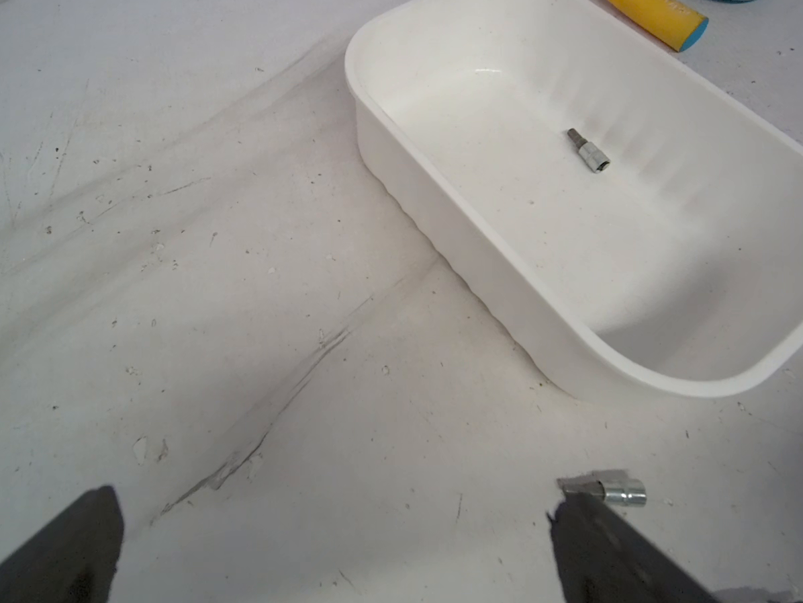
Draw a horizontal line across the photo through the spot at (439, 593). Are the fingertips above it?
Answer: yes
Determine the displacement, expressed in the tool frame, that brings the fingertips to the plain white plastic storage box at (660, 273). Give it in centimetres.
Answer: 18.2 centimetres right / 3.5 centimetres down / 16.6 centimetres forward
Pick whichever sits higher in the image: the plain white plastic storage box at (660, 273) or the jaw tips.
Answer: the plain white plastic storage box at (660, 273)
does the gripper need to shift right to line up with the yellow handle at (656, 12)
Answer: yes
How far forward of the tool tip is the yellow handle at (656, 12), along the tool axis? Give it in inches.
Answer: ~13.2 inches
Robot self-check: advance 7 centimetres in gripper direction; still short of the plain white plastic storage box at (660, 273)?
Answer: yes
